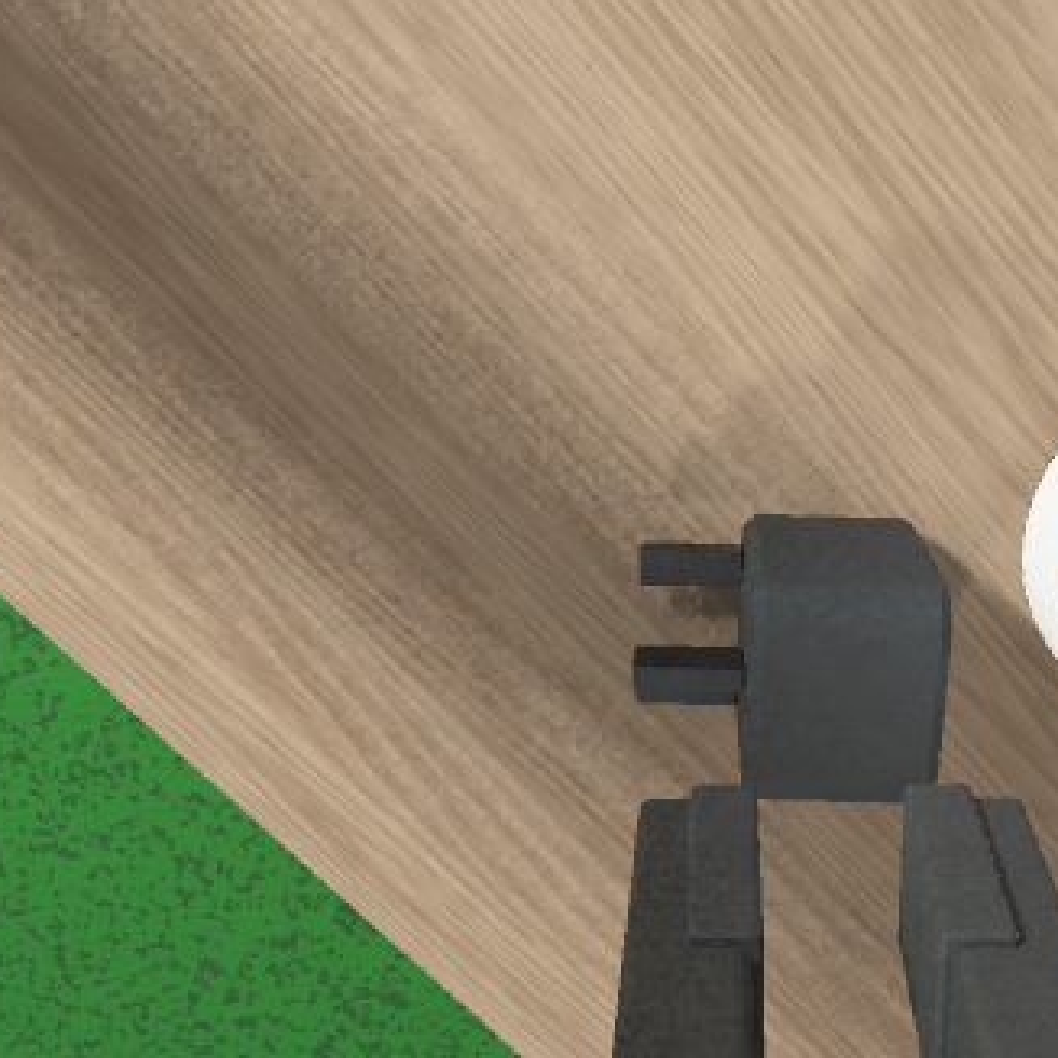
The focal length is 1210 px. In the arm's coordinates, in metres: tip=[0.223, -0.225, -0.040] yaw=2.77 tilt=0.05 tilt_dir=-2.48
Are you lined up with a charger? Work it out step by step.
Charger: at (816, 655)
Where the gripper would land: (794, 670)
Gap right in the picture ≈ 0.003 m
Gap up in the picture ≈ 0.002 m
Picture right, in the arm's axes = (cos(yaw), sin(yaw)) = (cos(2.77), sin(2.77)) = (-0.932, 0.363)
Picture up, in the arm's axes = (-sin(yaw), cos(yaw)) = (-0.363, -0.932)
Move = gap right × picture right + gap up × picture up = 0.003 × (-0.932, 0.363) + 0.002 × (-0.363, -0.932) = (-0.004, -0.001) m
New position = tip + move = (0.223, -0.225) + (-0.004, -0.001) = (0.219, -0.226) m
Distance to move = √((-0.004)² + (-0.001)²) = 0.004 m
Lined up (within 0.02 m)? 0.004 < 0.02, so yes
